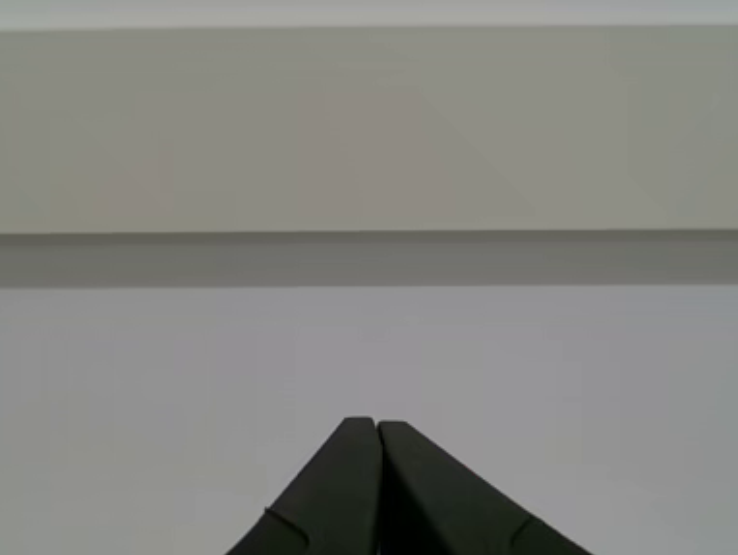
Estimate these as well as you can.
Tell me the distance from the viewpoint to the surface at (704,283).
54.8 cm.

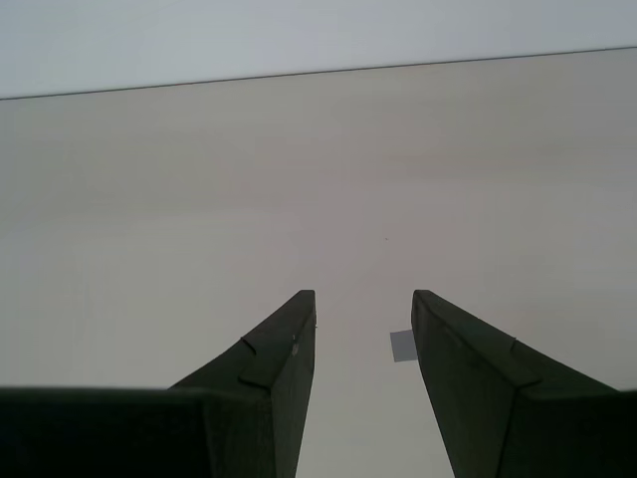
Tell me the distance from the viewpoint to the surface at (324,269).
33.0 cm.

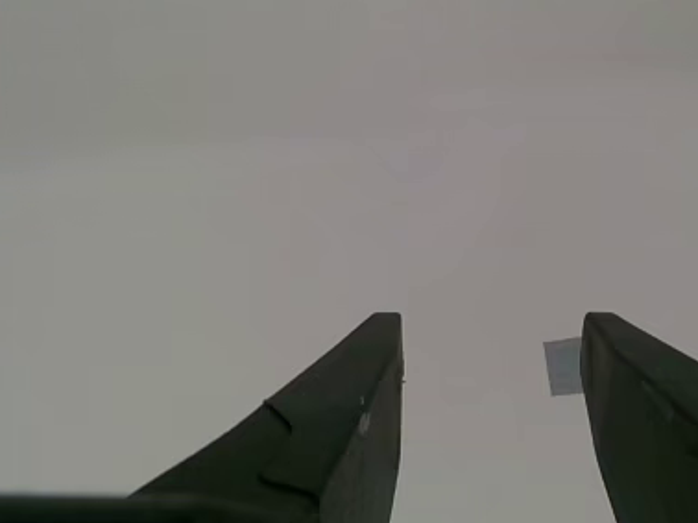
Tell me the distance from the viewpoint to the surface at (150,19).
36.0 cm.

